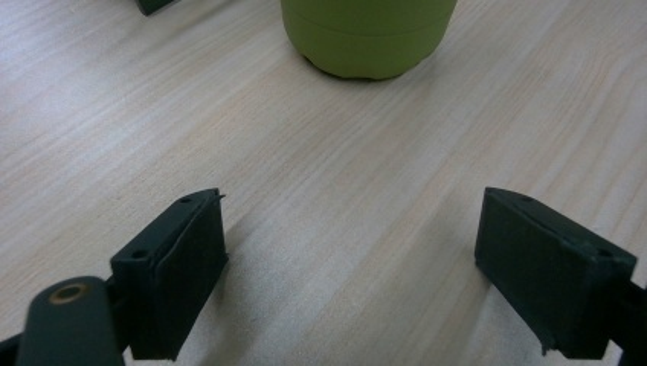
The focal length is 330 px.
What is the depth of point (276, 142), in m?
0.126
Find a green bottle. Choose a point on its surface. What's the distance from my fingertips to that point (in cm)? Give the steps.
Where the fingertips would meet: pixel (351, 205), depth ≈ 11.4 cm
Green bottle: pixel (365, 38), depth ≈ 11.9 cm
Ahead = object depth - fingertip depth = 11.9 - 11.4 = 0.5 cm
Right of the fingertips ≈ 0.5 cm
Down from the fingertips ≈ -5.9 cm
Total distance = √(ahead² + right² + down²) = √(0.5² + 0.5² + (-5.9)²) = 5.9 cm
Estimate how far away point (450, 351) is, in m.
0.092
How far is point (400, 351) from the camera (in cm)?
9.2
